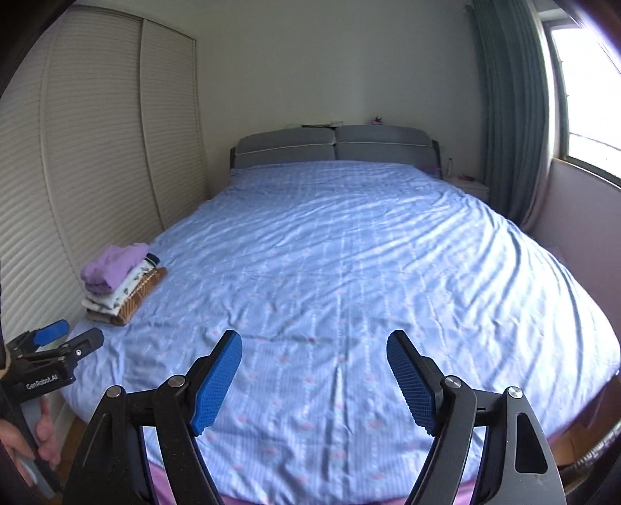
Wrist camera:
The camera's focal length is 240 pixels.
From the camera's point of view, how much farther is the spot at (481, 195) than the spot at (218, 195)? Use m. Round it. Answer in a sentence.
=> In this image, the spot at (481, 195) is behind the spot at (218, 195) by roughly 0.3 m.
